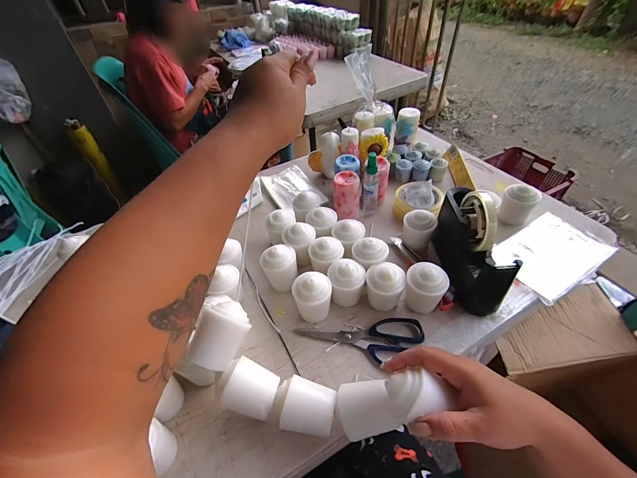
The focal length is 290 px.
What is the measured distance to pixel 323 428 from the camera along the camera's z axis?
12.39 inches

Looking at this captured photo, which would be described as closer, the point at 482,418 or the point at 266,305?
the point at 482,418

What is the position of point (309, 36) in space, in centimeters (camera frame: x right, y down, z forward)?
(-4.2, -99.5, 141.8)

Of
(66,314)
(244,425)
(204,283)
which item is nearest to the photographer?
(66,314)

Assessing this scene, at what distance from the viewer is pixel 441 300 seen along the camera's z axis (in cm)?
44.0

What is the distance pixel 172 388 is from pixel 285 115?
14.31 inches

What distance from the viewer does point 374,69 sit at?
1.237 metres

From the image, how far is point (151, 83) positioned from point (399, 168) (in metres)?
1.048

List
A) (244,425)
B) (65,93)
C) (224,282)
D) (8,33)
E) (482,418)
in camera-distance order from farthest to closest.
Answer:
(65,93) → (8,33) → (224,282) → (244,425) → (482,418)

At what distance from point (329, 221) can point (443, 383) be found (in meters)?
0.313

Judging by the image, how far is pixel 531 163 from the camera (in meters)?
1.555

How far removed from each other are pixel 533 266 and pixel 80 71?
85.68 inches

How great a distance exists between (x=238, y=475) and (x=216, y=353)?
0.452 ft

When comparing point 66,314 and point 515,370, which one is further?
point 515,370

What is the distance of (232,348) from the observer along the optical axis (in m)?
0.336

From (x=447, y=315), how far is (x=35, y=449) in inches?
17.64

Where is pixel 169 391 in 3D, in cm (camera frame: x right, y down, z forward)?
(-19.1, 19.6, 37.1)

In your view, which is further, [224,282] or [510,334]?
[510,334]

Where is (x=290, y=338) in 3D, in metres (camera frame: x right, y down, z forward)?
(-0.042, 0.148, 0.429)

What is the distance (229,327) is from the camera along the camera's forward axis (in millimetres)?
328

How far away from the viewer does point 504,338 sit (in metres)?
0.509

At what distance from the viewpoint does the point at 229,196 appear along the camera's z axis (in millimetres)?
216

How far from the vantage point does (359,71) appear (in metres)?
0.643
